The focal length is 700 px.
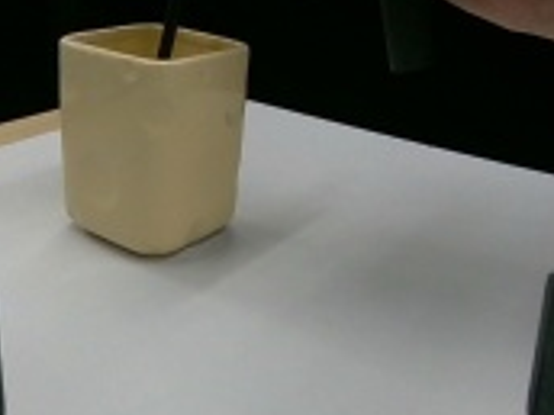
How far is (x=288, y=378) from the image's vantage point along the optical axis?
30.4 centimetres

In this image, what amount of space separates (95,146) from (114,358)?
4.85 inches

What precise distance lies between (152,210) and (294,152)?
0.222 meters

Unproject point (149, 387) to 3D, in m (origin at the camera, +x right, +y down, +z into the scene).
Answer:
(-0.054, 0.076, 0.285)

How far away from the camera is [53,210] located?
42.7 centimetres

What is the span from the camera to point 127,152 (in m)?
0.359

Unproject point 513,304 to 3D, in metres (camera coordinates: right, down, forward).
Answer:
(0.127, 0.053, 0.388)

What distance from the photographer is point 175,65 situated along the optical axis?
0.341 metres

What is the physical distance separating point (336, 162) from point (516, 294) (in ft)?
0.665

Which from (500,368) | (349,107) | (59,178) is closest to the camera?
(500,368)

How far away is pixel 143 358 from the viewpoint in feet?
0.994

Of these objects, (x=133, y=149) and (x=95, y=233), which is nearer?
(x=133, y=149)

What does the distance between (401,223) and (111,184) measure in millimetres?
197

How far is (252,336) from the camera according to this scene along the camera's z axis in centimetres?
32.9

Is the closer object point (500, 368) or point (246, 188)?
point (500, 368)

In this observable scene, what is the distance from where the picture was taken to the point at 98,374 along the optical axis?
288 millimetres

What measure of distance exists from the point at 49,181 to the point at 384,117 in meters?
0.601

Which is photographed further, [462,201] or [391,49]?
[462,201]

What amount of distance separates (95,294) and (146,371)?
6.8cm

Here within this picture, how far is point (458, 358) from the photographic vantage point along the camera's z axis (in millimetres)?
334

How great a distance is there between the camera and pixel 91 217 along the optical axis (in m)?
0.387

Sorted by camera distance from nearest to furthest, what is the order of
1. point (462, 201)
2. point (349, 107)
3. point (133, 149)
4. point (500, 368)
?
point (500, 368) → point (133, 149) → point (462, 201) → point (349, 107)

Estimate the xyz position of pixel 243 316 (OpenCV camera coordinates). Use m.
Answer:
(-0.017, 0.054, 0.344)
